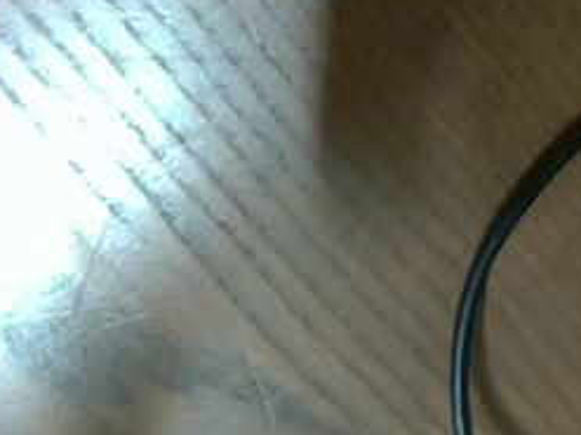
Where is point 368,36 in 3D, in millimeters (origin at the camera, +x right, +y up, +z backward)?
(17, 37, -160)

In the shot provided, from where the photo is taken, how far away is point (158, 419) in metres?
0.203

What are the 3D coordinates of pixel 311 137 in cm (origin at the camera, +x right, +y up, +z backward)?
(0.5, 1.7, -17.0)

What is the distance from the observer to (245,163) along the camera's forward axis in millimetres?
174

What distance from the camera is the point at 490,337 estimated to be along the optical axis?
7.26 inches

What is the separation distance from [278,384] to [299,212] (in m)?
0.047

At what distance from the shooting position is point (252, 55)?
0.164 m

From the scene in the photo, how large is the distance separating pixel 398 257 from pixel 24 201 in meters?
0.084

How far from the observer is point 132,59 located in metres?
0.168

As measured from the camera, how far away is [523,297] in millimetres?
179

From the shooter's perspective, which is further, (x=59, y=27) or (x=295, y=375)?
(x=295, y=375)

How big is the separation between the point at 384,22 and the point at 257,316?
0.248 feet

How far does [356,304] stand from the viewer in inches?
7.27

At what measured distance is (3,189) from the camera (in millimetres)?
182

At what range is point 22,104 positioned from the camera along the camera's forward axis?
0.174 metres

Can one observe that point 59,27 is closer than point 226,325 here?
Yes

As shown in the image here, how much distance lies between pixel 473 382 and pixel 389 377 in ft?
0.072

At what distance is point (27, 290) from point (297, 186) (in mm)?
69

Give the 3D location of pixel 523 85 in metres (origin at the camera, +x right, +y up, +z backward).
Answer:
(0.050, 0.029, -0.160)

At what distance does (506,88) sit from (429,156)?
2.2 centimetres

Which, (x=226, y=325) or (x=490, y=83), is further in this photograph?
(x=226, y=325)
